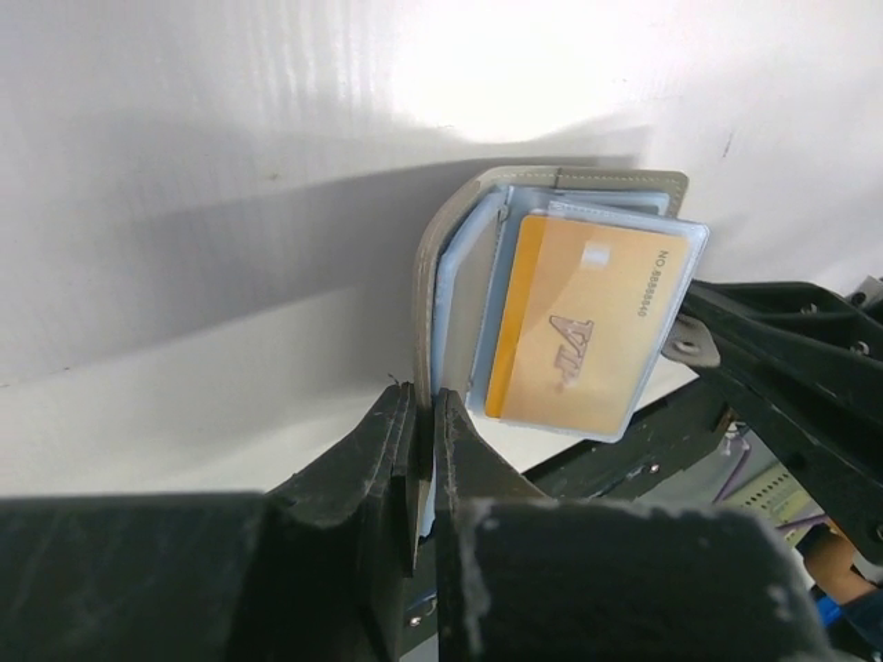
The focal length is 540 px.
Prompt: 4 cm wide hole, the gold card @ [593, 288] pass or not
(Y/N)
Response: N.

Prompt: Where along the depth axis is the gold card @ [593, 288], counting from the camera? Answer in centimeters. Tell me briefly.
Response: Estimated at 18.6 cm.

